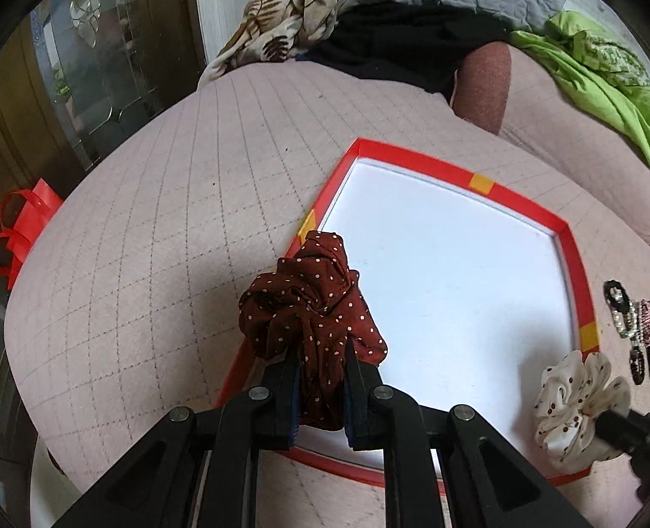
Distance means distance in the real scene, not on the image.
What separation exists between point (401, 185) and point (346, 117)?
0.169 meters

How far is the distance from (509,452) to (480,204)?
25.2 cm

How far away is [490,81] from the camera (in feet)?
1.124

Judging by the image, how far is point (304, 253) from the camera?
12.7cm

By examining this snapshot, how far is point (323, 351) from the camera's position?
102mm

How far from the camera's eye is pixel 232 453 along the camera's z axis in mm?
51

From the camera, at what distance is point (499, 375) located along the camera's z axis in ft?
0.450

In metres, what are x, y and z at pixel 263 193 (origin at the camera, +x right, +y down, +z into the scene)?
(-0.057, -0.065, 0.232)

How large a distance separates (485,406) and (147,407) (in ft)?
0.715

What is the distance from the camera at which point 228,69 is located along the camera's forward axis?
0.516m

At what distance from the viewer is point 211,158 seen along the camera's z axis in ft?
0.892

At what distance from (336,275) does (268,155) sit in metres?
0.205

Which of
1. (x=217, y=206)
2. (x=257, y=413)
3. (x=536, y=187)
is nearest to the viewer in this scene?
(x=257, y=413)

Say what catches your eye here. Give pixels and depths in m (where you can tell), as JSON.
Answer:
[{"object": "pink quilted cover", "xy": [153, 224], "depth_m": 0.211}, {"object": "red ribbon", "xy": [17, 233]}, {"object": "maroon scrunchie", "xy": [313, 305], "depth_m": 0.116}, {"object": "tray", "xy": [532, 205], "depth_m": 0.212}]

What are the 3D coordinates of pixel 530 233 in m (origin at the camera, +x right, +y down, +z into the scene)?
(0.224, -0.036, 0.219)

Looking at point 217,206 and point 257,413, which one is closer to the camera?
point 257,413

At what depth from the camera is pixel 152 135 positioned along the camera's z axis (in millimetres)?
334

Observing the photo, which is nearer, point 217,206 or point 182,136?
point 217,206
